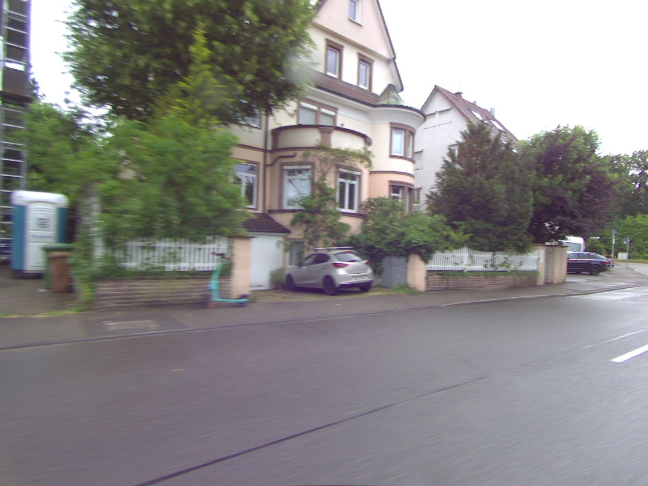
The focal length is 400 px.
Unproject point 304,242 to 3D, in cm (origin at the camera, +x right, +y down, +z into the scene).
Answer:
(-84, -3, 1717)

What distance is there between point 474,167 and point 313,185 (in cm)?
665

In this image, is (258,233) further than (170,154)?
Yes

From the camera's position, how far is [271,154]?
17980mm

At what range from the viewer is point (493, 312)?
29.3 ft

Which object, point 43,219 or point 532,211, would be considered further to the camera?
point 532,211

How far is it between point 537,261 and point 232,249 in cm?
1393

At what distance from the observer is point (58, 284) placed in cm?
963

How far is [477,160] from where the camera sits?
1553cm

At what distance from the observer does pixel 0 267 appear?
1193 centimetres

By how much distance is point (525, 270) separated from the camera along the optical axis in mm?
16881

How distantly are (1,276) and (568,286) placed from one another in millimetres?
18441

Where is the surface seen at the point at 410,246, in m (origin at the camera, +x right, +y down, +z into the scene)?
(3.04, 0.13, 13.88)

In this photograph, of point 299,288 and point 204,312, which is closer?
point 204,312

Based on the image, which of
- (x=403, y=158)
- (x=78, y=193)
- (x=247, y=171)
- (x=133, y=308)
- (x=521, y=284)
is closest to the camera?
(x=133, y=308)

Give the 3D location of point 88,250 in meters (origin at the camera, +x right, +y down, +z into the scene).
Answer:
(-4.81, 0.15, 8.31)

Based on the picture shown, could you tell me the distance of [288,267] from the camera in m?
15.2

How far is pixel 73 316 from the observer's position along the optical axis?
287 inches

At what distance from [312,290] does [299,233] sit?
4.58 meters

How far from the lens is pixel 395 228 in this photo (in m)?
14.2

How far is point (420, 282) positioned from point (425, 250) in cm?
114

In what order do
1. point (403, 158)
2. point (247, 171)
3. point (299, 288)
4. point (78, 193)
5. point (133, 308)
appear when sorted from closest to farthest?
point (133, 308)
point (78, 193)
point (299, 288)
point (247, 171)
point (403, 158)

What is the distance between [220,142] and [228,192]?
1235mm
